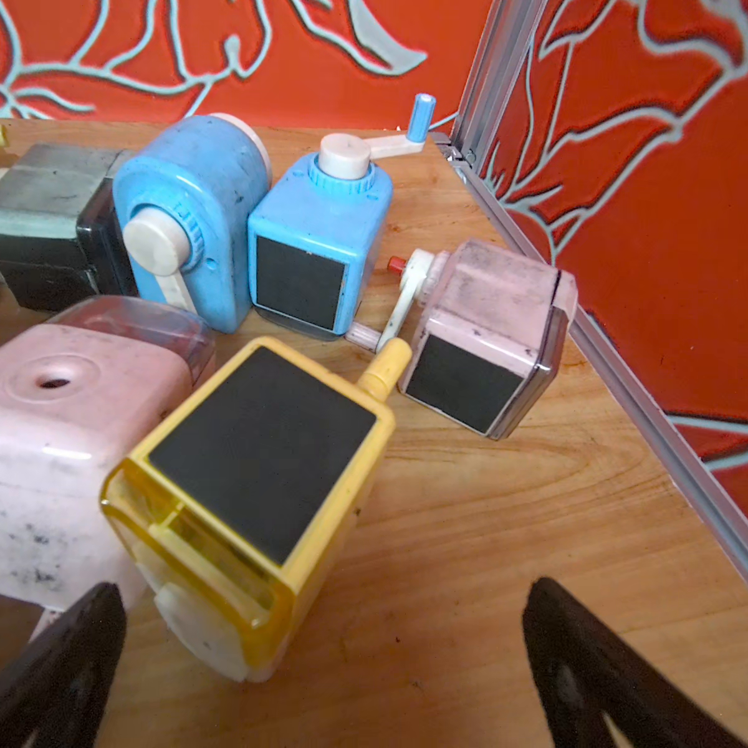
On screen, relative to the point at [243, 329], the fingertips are lower.
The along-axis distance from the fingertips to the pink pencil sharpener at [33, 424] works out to 1.9 cm.
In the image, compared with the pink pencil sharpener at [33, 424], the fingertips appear lower.
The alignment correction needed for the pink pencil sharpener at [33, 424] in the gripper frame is 7.0 cm to the left and 3.2 cm up.
